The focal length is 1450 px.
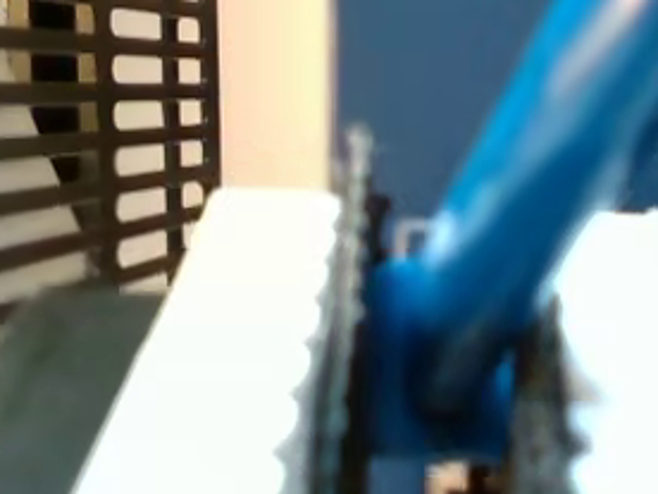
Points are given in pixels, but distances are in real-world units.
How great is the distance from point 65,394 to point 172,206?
507 millimetres

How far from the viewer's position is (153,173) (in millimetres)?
569

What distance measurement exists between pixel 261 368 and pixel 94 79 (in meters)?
0.418

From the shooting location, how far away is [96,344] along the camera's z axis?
0.091 meters

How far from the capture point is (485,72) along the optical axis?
0.127 meters

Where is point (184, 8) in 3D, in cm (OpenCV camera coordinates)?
(-5.7, -9.5, 59.0)

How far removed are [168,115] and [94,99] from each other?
92 millimetres

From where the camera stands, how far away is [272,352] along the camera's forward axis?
89mm

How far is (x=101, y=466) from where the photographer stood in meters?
0.079

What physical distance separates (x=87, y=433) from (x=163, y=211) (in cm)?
50.1

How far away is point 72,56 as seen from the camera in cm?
48.1

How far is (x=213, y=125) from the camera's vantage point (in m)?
0.619

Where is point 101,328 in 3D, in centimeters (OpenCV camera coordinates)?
(-1.4, 0.5, 9.3)

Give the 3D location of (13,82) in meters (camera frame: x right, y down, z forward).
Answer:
(-0.091, -0.048, 0.435)

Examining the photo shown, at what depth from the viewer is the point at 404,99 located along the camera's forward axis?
0.424 feet

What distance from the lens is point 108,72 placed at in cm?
50.3
